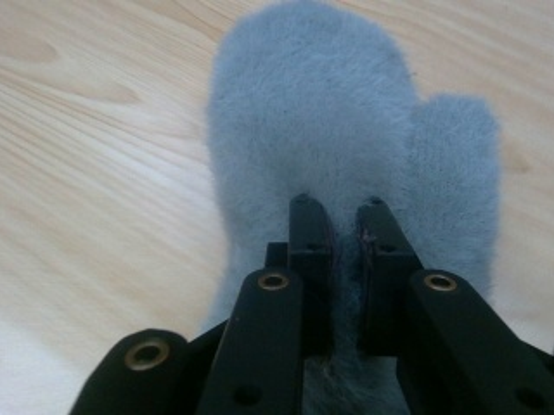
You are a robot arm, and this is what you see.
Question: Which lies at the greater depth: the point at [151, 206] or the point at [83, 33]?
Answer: the point at [83, 33]

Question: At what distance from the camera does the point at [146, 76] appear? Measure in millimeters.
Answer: approx. 179 mm

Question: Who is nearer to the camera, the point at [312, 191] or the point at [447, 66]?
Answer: the point at [312, 191]

